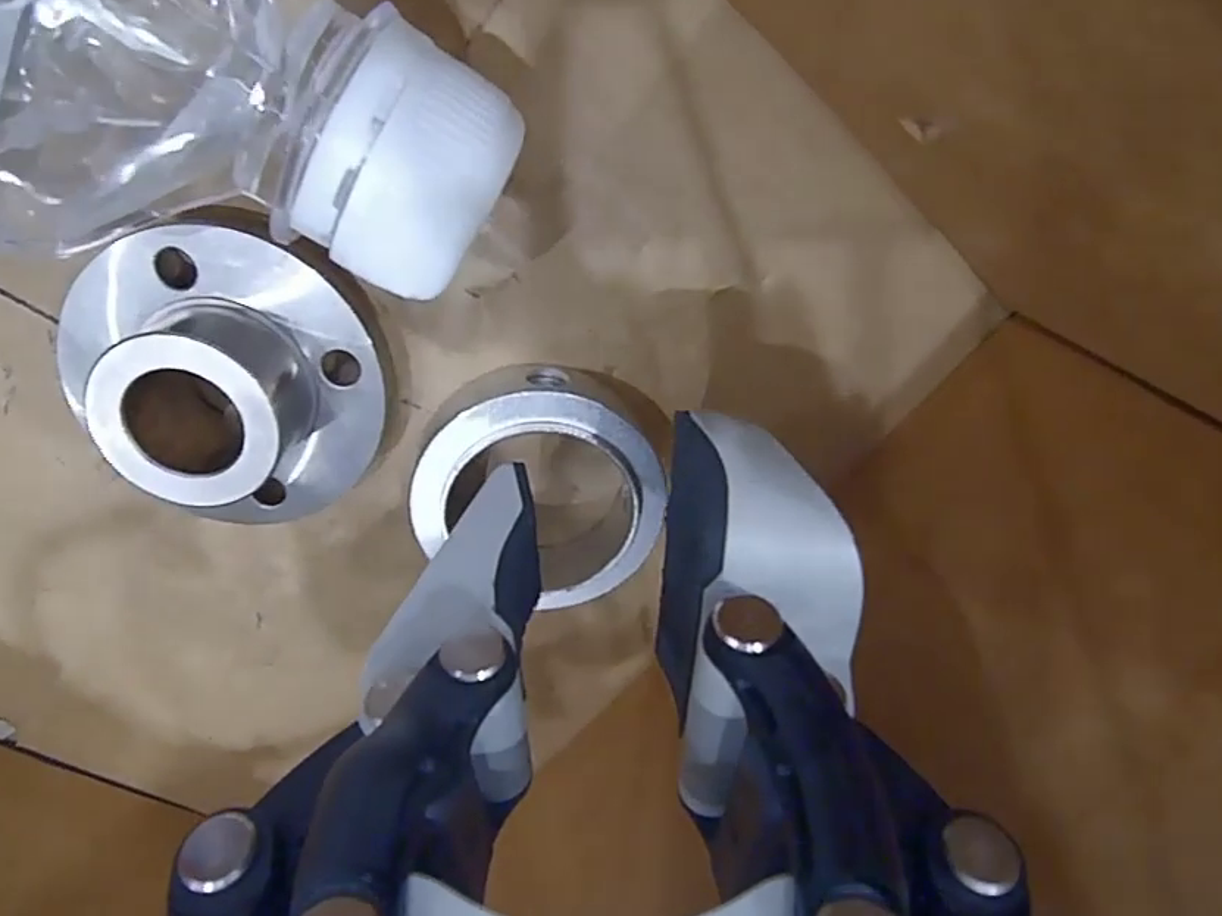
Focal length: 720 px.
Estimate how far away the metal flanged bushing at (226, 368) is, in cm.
11.7
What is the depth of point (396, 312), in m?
0.133
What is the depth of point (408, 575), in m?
0.161
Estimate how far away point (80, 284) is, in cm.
11.4
